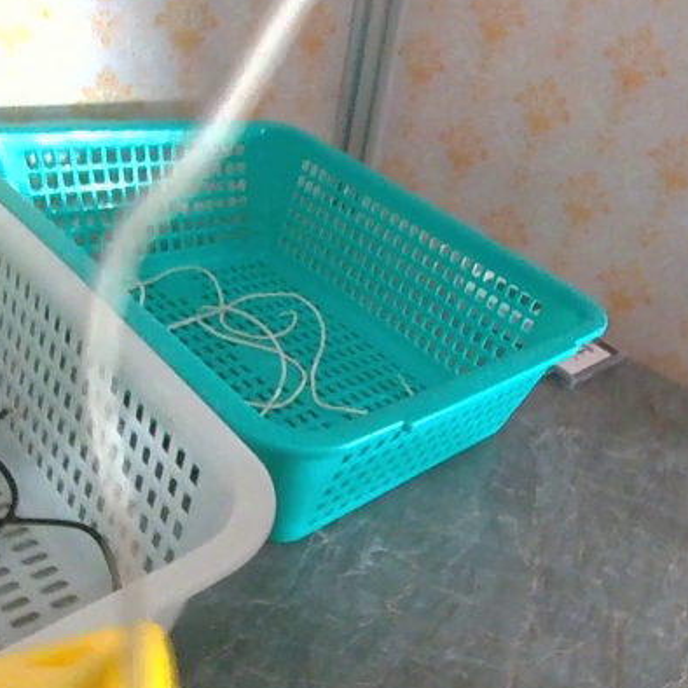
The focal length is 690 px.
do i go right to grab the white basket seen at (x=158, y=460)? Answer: No
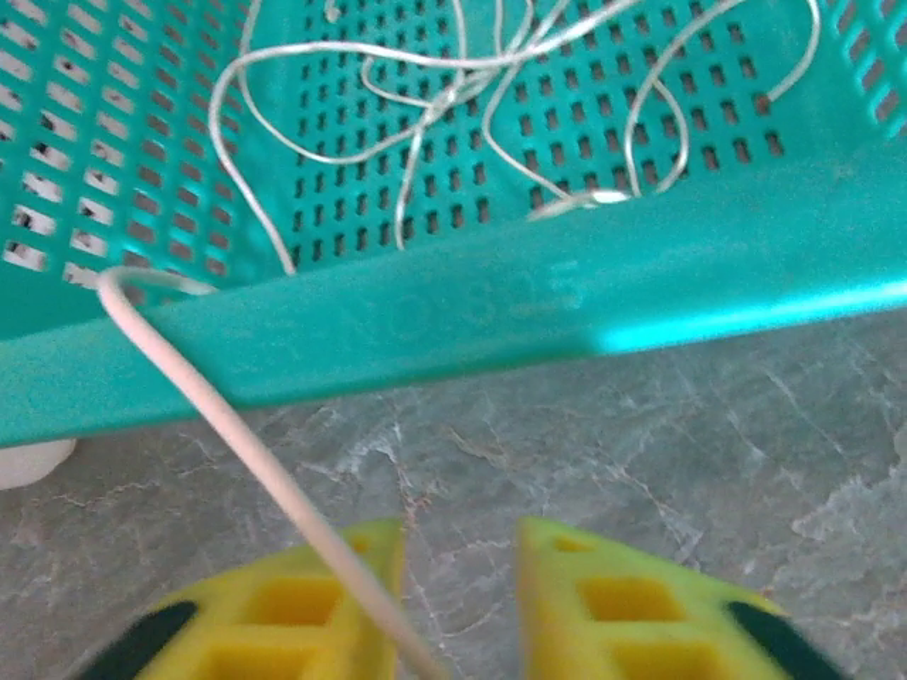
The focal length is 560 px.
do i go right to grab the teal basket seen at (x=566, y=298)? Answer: Yes
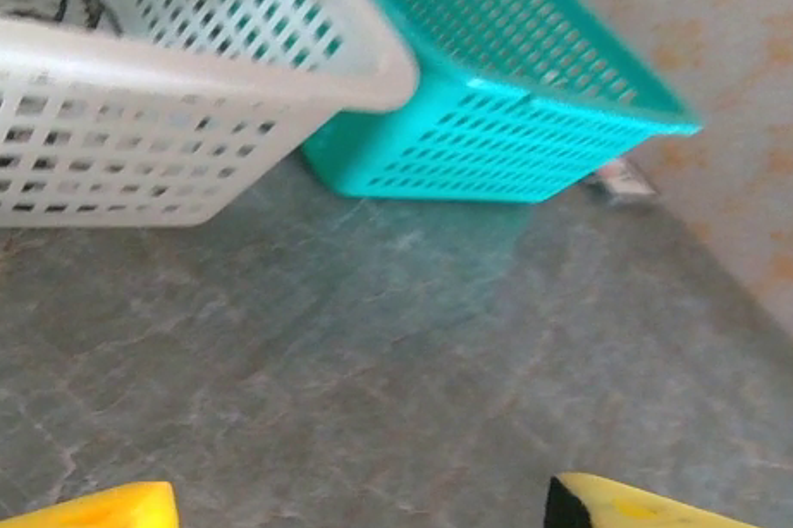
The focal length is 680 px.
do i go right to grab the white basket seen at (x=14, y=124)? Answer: No
